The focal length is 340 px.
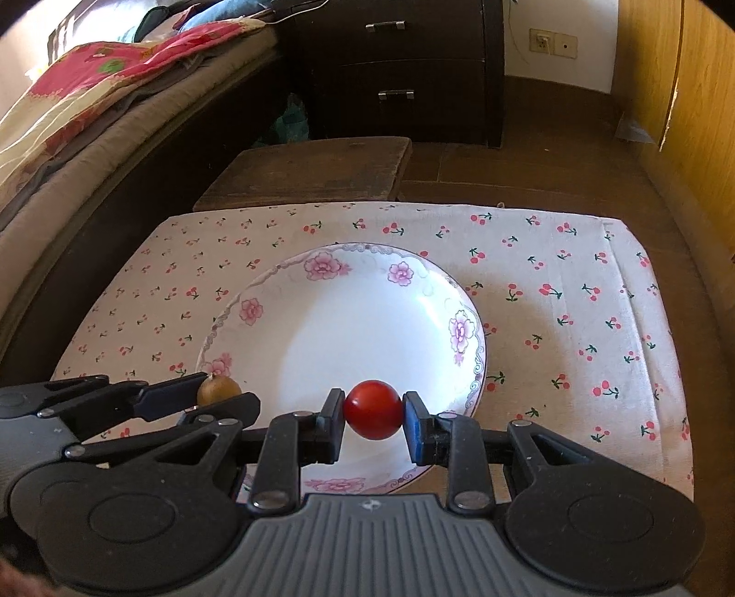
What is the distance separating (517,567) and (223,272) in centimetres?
33.9

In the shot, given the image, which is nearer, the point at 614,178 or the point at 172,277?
the point at 172,277

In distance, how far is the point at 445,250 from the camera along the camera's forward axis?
0.283 meters

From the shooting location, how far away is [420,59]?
65.3 centimetres

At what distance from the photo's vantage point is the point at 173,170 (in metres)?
0.467

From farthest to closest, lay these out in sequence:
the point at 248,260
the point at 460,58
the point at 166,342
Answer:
1. the point at 460,58
2. the point at 248,260
3. the point at 166,342

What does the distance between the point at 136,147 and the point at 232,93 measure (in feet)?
0.922

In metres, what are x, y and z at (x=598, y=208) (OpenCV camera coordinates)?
(0.539, -0.261, 0.647)

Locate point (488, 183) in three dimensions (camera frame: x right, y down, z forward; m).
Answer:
(0.280, -0.324, 0.734)

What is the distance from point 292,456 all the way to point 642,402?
21.8 cm

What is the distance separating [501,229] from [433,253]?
6.7cm

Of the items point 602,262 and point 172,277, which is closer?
point 602,262

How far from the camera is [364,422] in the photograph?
0.418 ft

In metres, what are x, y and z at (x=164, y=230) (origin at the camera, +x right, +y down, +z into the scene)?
(-0.284, -0.123, 0.399)

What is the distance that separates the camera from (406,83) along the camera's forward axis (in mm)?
718

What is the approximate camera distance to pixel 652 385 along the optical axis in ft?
0.562

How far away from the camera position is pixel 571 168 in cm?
74.2

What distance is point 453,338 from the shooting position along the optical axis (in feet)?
0.686

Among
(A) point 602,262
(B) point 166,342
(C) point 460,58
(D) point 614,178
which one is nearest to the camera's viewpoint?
(A) point 602,262

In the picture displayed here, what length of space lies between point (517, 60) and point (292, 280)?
1189 millimetres

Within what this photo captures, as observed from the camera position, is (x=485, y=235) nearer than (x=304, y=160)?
Yes

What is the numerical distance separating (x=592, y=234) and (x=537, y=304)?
0.108 metres

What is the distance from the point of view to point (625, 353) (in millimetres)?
192
